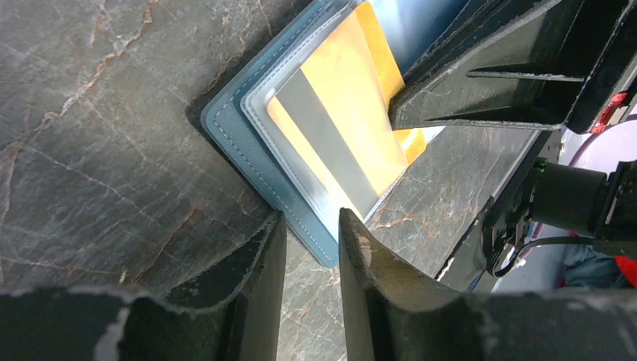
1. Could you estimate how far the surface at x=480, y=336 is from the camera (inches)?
Estimated at 1.2 in.
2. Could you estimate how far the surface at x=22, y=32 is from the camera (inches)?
Estimated at 3.2 in.
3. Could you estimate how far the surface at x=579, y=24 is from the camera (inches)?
Estimated at 6.0 in.
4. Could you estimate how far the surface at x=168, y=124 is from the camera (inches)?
Estimated at 4.4 in.
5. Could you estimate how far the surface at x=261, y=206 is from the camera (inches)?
Estimated at 5.7 in.
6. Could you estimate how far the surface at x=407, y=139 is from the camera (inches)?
Estimated at 6.9 in.
